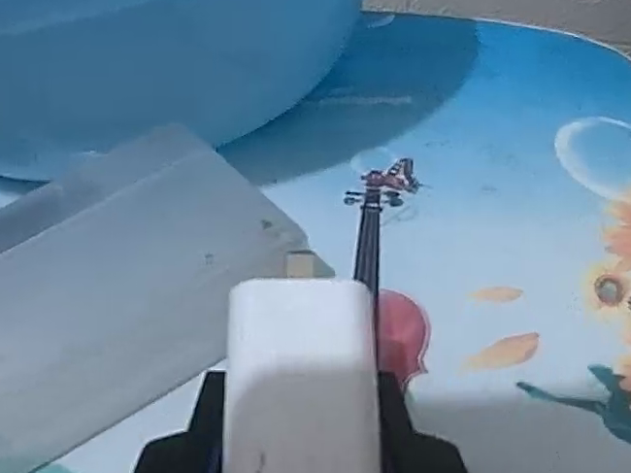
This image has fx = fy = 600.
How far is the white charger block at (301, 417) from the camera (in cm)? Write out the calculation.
Actual size ≈ 2.6 cm
Edge pixels: (224, 417), (378, 417)
Size in pixels = 378 - 224 = 154 px
Depth = focal length × actual size / size in pixels = 600 × 2.6 / 154 = 10.1 cm
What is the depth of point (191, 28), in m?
0.146
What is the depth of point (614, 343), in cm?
14.1
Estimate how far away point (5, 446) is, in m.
0.110
